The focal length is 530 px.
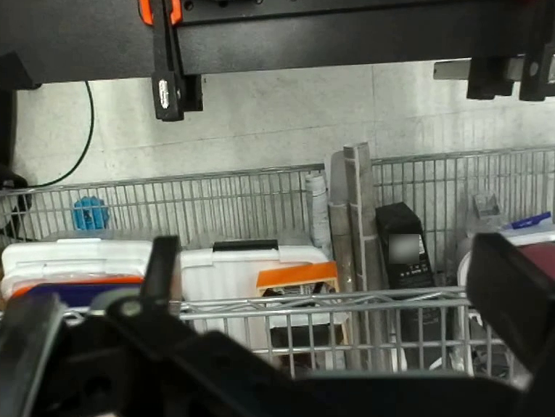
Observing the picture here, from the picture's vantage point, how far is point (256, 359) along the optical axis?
92 mm

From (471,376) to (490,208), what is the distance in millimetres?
1037

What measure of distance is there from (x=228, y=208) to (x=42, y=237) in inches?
18.83

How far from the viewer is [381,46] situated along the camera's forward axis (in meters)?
0.400

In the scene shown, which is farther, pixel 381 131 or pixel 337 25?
pixel 381 131

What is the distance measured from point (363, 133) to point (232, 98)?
302 mm

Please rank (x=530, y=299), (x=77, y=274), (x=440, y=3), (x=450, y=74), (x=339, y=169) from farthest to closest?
(x=339, y=169) > (x=77, y=274) > (x=450, y=74) > (x=440, y=3) > (x=530, y=299)

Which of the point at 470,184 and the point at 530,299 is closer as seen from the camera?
the point at 530,299

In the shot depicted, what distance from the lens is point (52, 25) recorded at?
1.316 feet

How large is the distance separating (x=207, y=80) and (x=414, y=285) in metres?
0.615

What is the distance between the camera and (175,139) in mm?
1219

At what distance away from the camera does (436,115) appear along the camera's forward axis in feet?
3.863

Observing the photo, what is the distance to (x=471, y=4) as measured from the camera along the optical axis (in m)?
0.387

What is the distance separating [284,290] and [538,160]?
614 mm

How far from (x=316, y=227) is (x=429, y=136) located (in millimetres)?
343

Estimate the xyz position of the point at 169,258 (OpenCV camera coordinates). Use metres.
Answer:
(-0.028, 0.013, 0.137)

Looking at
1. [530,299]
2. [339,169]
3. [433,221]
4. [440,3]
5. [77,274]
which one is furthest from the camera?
[433,221]

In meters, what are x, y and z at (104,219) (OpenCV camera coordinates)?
(-0.411, 0.025, 1.237)

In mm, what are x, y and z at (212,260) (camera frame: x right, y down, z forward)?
(-119, 94, 960)

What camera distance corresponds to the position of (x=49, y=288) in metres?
0.943

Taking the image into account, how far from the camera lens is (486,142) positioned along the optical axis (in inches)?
46.72

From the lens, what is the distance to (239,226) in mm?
1228

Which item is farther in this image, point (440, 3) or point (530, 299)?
point (440, 3)
